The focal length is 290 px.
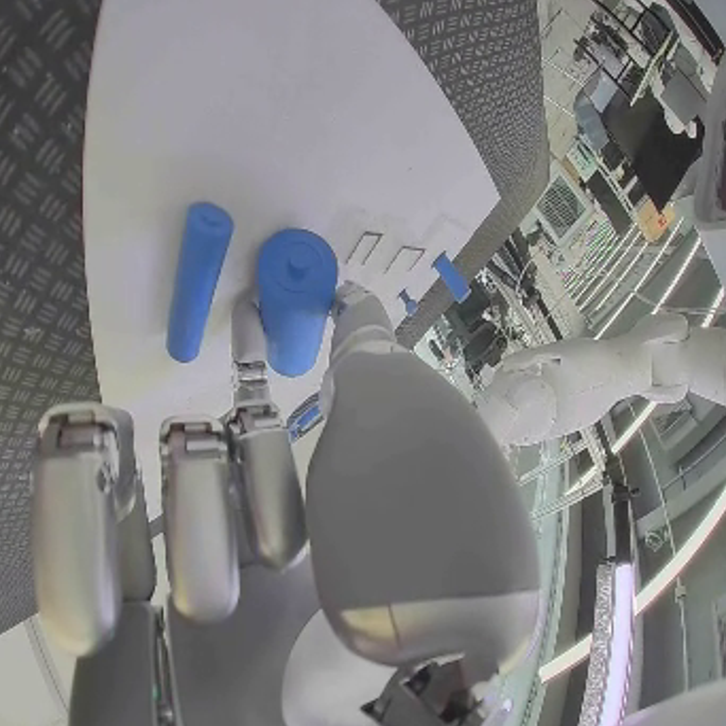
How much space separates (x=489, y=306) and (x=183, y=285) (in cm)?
190.7

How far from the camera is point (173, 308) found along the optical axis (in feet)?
0.262

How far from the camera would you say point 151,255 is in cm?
7.1

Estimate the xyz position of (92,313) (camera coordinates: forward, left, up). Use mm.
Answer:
(65, 86, 15)

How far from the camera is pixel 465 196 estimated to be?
0.751 feet

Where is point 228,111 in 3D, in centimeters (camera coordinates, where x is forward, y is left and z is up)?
(6.1, 3.4, 5.6)

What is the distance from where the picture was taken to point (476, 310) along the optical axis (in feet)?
5.836

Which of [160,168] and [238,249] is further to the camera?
[238,249]

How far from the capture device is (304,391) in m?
0.315

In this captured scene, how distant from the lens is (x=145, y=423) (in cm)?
12.5

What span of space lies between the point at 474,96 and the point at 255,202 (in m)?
0.136

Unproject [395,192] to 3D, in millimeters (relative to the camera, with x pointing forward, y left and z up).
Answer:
(150, -20, 76)

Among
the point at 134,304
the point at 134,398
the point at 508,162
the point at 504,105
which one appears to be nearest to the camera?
the point at 134,304

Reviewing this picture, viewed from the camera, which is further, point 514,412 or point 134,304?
point 514,412

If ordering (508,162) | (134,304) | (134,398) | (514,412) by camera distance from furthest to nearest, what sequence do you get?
(514,412), (508,162), (134,398), (134,304)

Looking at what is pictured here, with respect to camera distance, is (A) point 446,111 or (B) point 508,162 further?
(B) point 508,162

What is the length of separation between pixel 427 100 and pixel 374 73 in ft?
0.133

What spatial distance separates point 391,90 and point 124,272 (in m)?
0.111

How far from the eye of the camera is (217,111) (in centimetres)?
5.8

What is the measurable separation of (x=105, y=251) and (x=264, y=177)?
0.179 feet

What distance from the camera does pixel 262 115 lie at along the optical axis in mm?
69

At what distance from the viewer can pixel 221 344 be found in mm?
133
